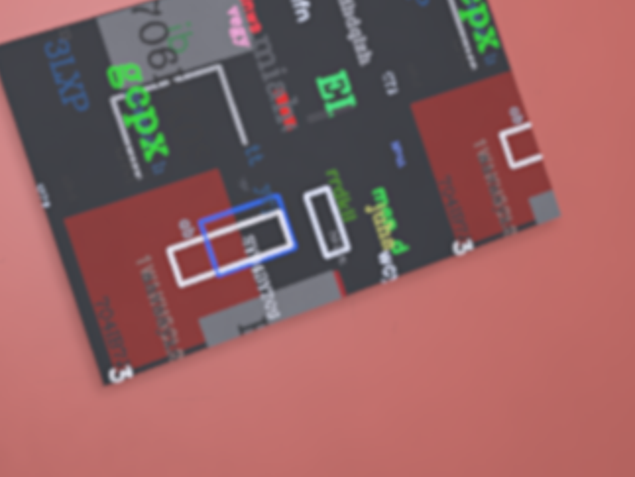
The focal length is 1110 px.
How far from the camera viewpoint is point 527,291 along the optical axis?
44.5 cm

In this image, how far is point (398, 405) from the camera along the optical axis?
0.43m

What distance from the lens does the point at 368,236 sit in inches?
16.58

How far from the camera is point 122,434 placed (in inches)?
16.21

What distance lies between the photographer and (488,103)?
43.2 centimetres

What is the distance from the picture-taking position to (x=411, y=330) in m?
0.43

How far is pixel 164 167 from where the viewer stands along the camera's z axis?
405mm
